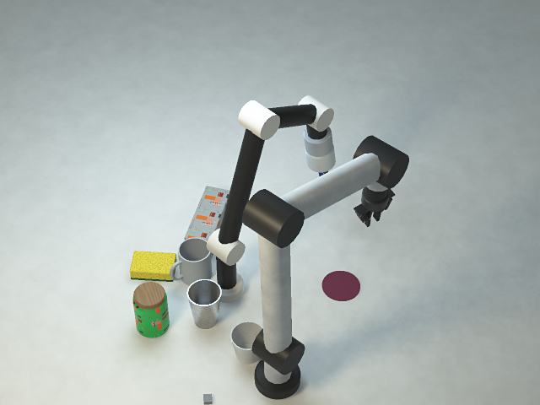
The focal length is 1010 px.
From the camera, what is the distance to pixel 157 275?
2.650m

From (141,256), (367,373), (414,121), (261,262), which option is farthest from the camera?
(414,121)

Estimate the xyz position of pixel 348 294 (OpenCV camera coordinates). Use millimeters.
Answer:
(206, 239, 2639)

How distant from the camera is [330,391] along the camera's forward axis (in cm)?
243.4

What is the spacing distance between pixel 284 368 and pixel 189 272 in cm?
43.1

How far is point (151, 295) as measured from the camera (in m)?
2.467

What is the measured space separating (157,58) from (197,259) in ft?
2.967

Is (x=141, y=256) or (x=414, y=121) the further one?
(x=414, y=121)

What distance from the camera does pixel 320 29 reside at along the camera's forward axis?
135.84 inches

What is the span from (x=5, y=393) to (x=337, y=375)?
80.0cm

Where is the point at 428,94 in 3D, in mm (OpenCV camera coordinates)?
(504, -346, 3218)

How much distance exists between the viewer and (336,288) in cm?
265.2

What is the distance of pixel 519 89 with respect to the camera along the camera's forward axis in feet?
10.633

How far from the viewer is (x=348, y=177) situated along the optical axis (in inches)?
82.64

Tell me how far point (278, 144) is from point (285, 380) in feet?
2.873

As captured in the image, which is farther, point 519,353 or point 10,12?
point 10,12

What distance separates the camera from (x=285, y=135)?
3.073 metres
